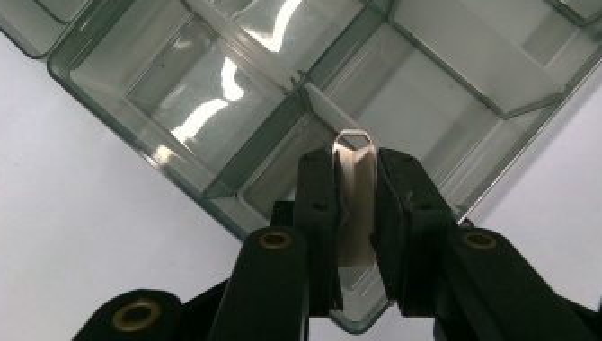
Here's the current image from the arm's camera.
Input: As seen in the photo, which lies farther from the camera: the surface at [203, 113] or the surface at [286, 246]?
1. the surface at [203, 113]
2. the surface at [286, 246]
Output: 1
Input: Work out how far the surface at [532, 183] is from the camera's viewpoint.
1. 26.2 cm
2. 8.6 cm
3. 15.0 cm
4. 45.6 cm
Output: 3
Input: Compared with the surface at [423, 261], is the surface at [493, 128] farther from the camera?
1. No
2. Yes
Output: 2
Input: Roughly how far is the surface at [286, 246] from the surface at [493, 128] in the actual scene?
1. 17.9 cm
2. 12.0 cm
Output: 2
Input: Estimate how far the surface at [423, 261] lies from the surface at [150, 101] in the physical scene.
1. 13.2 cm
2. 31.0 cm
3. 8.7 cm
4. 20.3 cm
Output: 1
